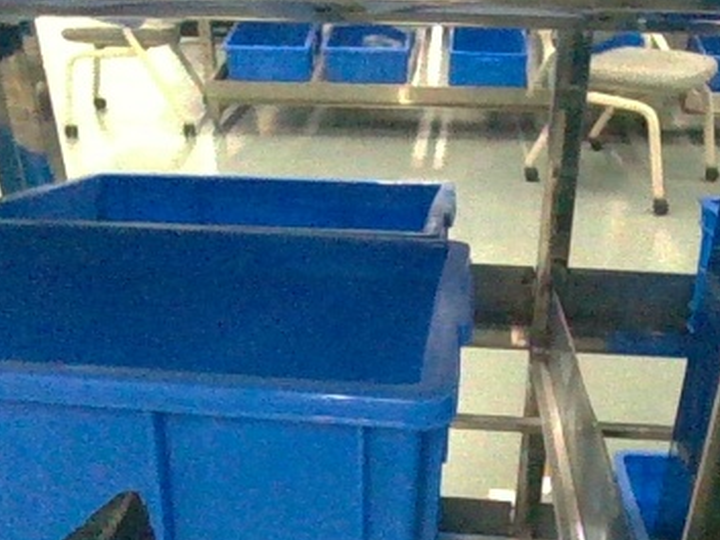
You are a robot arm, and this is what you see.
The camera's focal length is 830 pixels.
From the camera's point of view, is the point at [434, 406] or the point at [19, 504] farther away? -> The point at [19, 504].
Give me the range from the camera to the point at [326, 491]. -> ~38.3 cm.
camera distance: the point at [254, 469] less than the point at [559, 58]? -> Yes.
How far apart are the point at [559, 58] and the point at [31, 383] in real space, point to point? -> ~70.6 cm.
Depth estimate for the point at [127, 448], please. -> ~39.3 cm.
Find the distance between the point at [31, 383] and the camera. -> ~38.2 cm.
